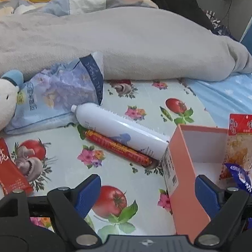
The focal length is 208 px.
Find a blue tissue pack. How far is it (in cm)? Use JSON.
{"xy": [60, 95], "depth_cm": 43.9}
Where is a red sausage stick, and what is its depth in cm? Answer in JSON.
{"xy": [119, 150], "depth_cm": 43.1}
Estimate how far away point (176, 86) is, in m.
0.687
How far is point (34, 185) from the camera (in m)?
0.334
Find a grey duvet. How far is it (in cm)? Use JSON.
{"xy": [94, 39], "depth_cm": 60.4}
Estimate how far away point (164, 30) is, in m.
0.754
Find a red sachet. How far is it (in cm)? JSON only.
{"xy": [6, 170], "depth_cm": 32.0}
